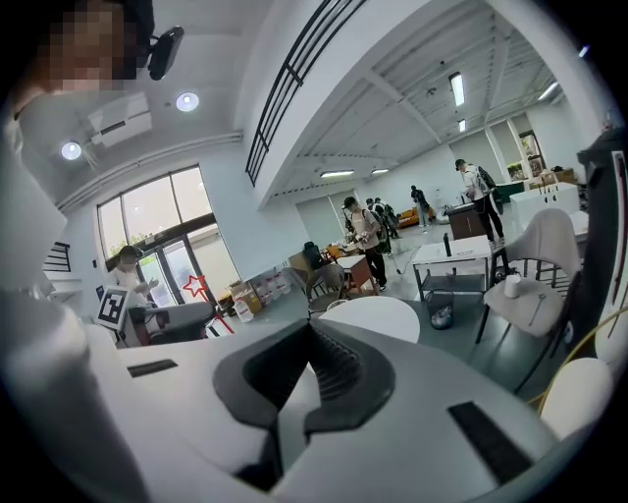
If you measured from the camera, would point (226, 201) or point (265, 186) be closer? -> point (265, 186)
Need the closer of point (417, 312) and point (183, 257) to the camera. -> point (417, 312)
How far does the camera sit from point (271, 189)? A rough figure will do. Don't use digits. -> ten feet
Out of point (275, 165) and point (280, 252), which one is the farther away? -> point (280, 252)
how far is point (265, 186) from point (417, 312) in real life
A rough figure will do. Don't use digits. -> eleven feet
